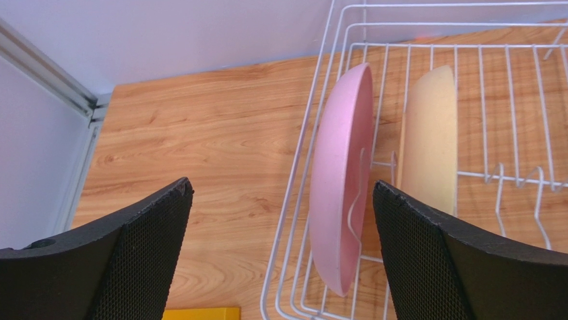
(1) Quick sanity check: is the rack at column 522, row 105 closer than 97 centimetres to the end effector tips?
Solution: yes
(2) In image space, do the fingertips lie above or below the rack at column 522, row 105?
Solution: below
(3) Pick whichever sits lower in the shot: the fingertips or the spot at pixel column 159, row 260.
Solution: the spot at pixel column 159, row 260
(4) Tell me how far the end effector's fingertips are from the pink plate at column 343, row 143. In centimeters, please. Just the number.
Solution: 6.1
